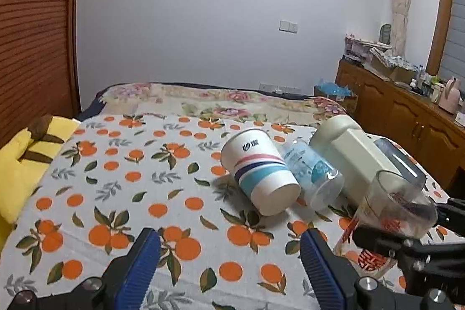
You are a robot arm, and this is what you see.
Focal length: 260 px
Q1. Put a dot at the midpoint of the cup near (x=249, y=155) and the yellow plush toy near (x=22, y=158): is the yellow plush toy near (x=22, y=158) to the dot's right or left?
A1. Left

Q2. Would the cup near (x=249, y=155) take up more of the picture if it were relocated to the yellow plush toy near (x=22, y=158)'s position?
A2. No

Q3. Suppose a depth sensor read the cup near (x=249, y=155) as exactly as far away as the yellow plush toy near (x=22, y=158), and the reading for the yellow plush toy near (x=22, y=158) was accurate. Was the reading for the cup near (x=249, y=155) too low or too high?
A3. Too high

Q4. If the yellow plush toy near (x=22, y=158) is struck on the side facing away from the cup near (x=249, y=155), which way does it get knocked from the camera's view, left or right?
A4. Right

